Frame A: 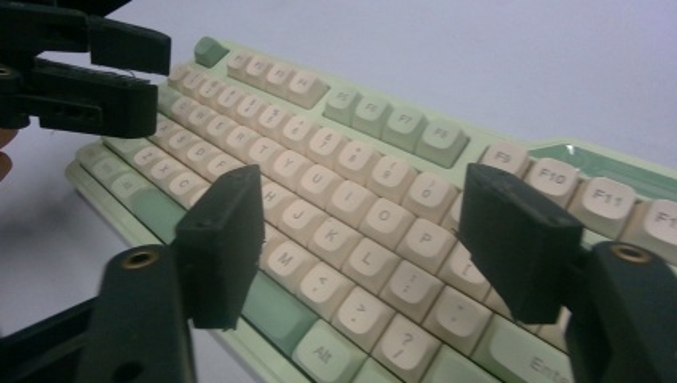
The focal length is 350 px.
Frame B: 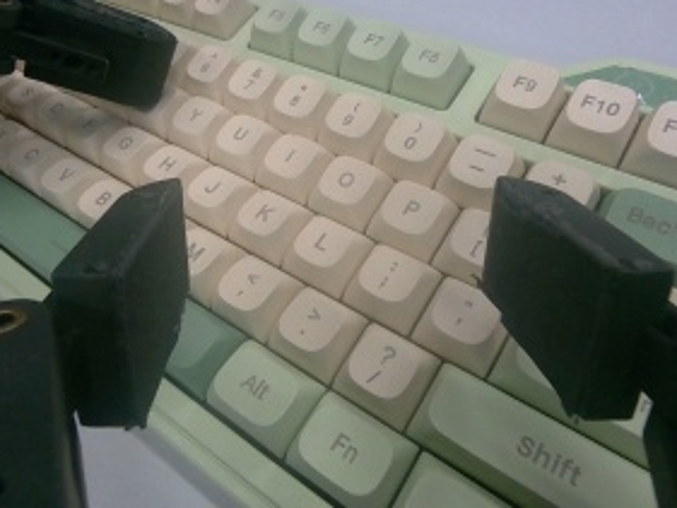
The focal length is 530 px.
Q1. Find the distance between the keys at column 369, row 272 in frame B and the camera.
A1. Judging by eye, the keys at column 369, row 272 in frame B is 12cm from the camera.

